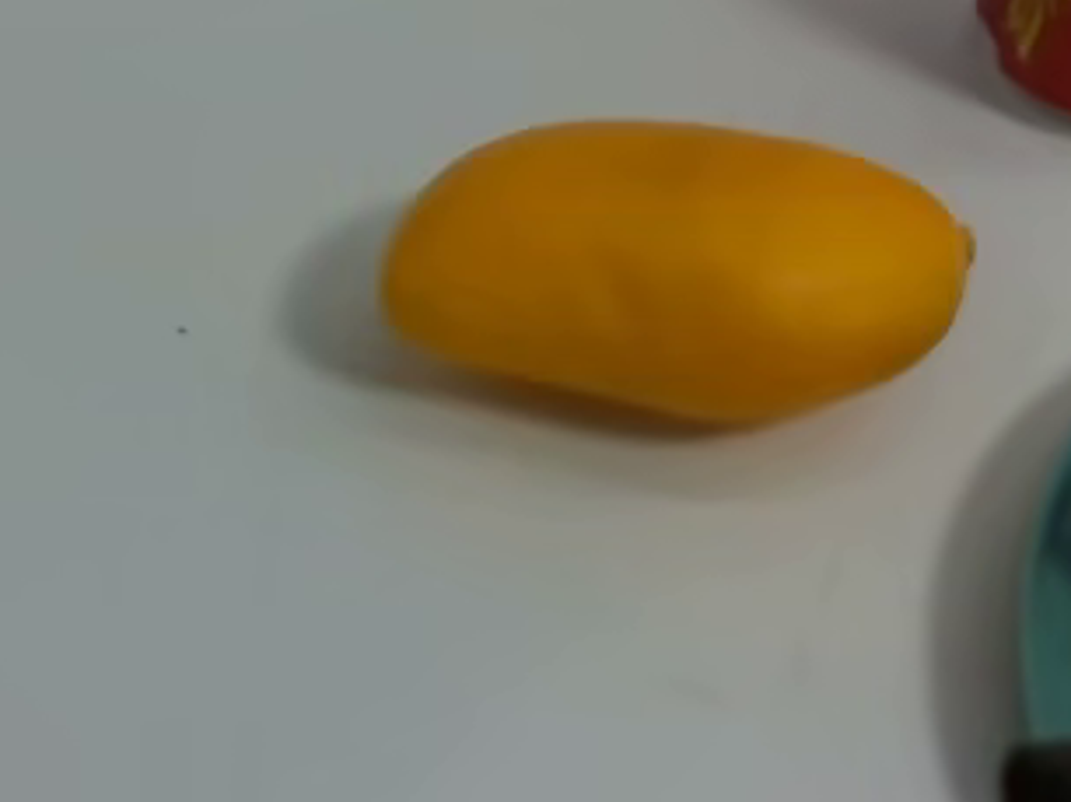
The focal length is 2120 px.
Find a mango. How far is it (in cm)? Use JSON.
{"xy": [680, 267], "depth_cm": 43.8}
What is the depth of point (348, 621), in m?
0.440
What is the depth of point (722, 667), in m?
0.438
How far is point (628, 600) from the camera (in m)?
0.448
